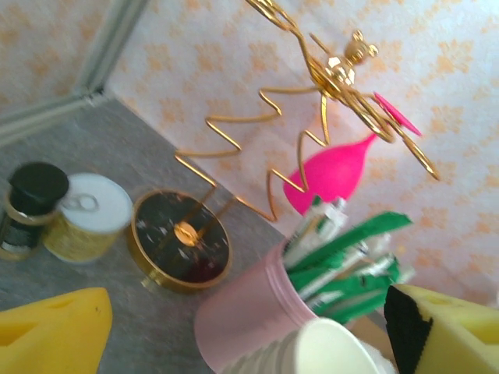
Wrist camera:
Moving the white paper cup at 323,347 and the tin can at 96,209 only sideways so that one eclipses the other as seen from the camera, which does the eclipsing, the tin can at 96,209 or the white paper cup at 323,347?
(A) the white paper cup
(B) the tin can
A
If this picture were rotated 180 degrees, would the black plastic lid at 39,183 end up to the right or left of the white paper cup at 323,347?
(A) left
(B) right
B
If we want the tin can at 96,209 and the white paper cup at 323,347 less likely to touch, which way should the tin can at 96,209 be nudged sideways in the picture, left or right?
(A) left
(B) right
A
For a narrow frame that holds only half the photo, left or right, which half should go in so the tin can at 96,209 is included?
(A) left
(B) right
A
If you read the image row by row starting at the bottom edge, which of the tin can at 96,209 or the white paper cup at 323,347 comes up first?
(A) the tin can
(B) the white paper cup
B
